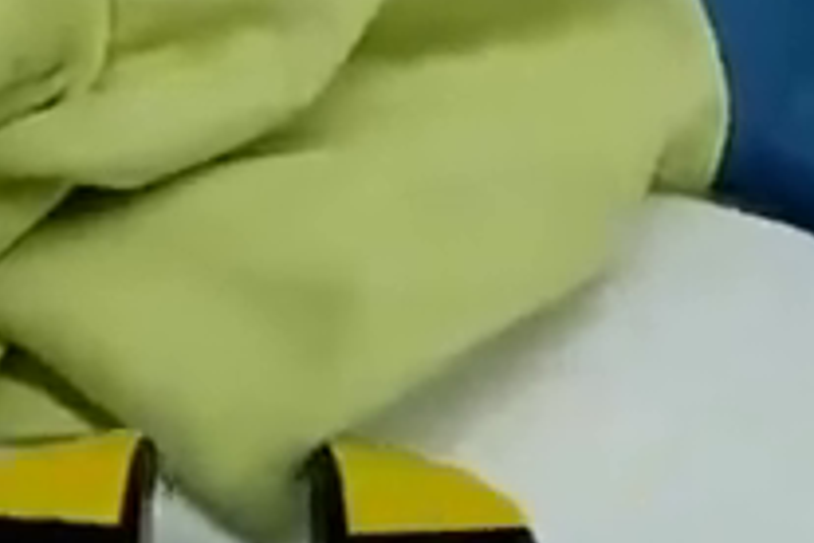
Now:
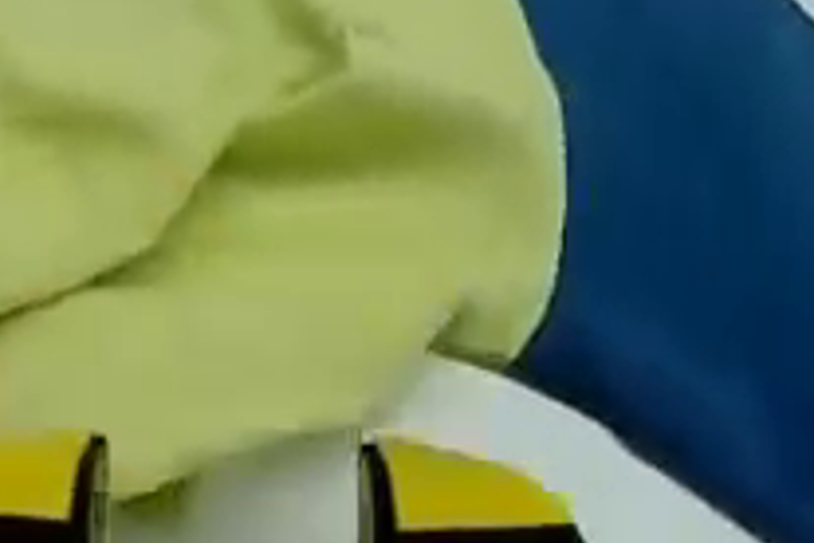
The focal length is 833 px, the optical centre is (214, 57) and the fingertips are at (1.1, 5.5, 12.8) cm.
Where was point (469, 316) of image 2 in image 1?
[667, 152]
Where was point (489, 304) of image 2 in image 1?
[676, 140]
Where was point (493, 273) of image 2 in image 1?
[671, 111]
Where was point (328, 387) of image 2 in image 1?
[543, 230]
